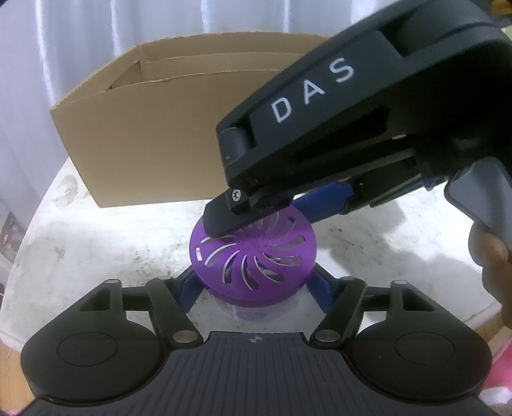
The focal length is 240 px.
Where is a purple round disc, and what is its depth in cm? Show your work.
Pixel: (258, 265)
Edges: (193, 267), (316, 250)
Size in the image = √((316 − 193)² + (267 − 250)²) = 124 px
True size ≈ 5.9 cm
Depth = focal length × true size ÷ size in the image = 240 × 5.9 ÷ 124 = 11.4 cm
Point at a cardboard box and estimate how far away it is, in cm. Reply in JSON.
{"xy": [136, 129], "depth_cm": 12.5}
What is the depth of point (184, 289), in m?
0.103
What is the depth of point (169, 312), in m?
0.071
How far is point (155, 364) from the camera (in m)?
0.046
